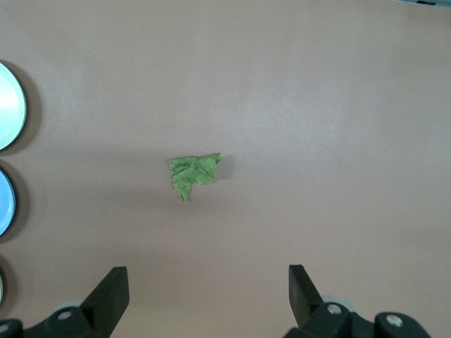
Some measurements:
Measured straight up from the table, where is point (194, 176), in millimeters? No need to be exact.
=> roughly 16 millimeters
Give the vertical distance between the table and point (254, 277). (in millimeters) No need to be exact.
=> roughly 0 millimeters
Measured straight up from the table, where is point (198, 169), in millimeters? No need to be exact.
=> roughly 20 millimeters
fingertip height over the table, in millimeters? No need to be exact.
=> roughly 411 millimeters
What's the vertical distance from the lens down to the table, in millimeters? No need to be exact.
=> roughly 567 millimeters
